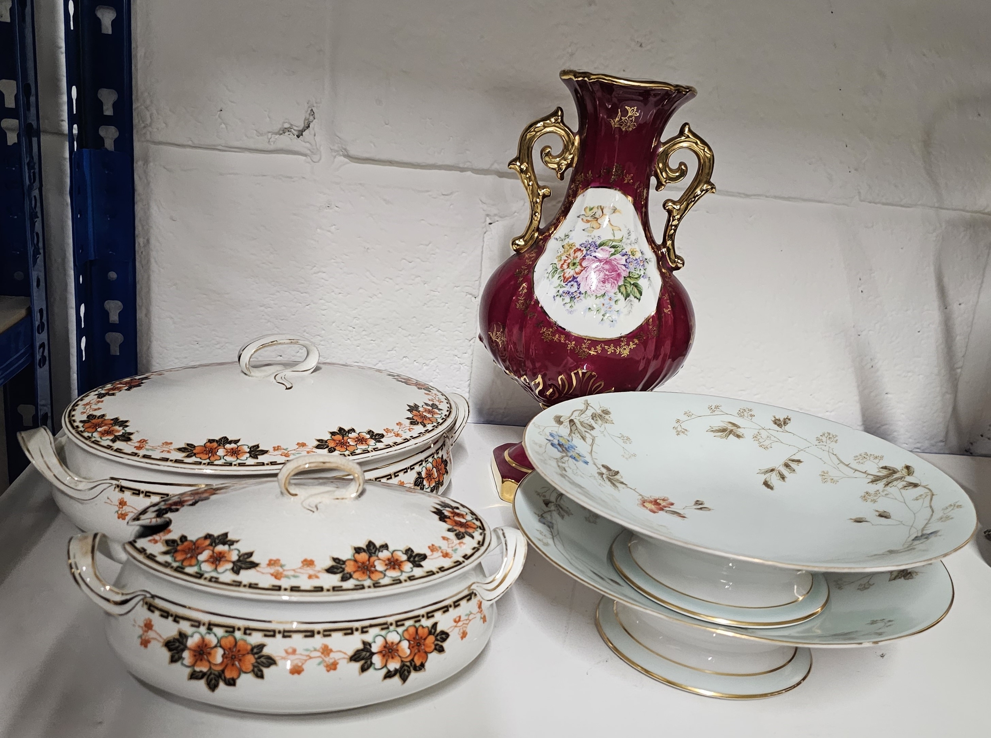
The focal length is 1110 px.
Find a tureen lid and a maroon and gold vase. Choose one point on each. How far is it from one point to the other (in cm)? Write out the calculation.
Tureen lid: at (259, 415), depth: about 68.9 cm
Maroon and gold vase: at (595, 254), depth: about 77.4 cm
Offset in the image plane: about 24.3 cm
Depth offset = 77.4 - 68.9 = 8.5 cm
Distance = sqrt(offset in the image plane^2 + depth offset^2) = sqrt(24.3^2 + 8.5^2) = 25.7 cm
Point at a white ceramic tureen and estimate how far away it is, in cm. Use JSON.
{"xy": [302, 590], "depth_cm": 53.8}
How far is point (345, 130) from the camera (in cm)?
86.3
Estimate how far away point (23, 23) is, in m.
0.71
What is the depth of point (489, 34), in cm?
85.4
